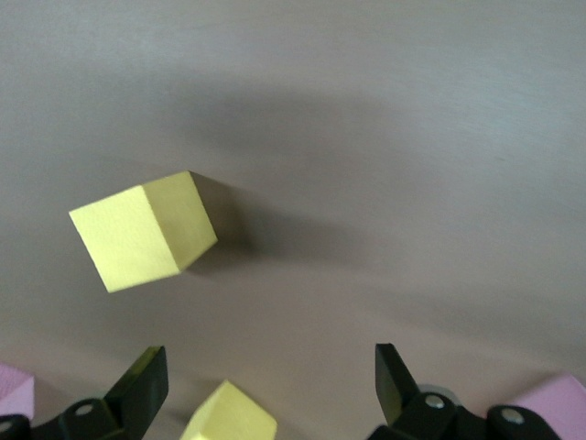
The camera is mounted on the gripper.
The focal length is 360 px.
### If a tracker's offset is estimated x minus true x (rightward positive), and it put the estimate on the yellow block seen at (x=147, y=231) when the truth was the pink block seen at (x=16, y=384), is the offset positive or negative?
positive

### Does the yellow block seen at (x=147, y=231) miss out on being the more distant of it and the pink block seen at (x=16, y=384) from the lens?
yes

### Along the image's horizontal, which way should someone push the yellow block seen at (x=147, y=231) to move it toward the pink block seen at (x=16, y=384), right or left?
left

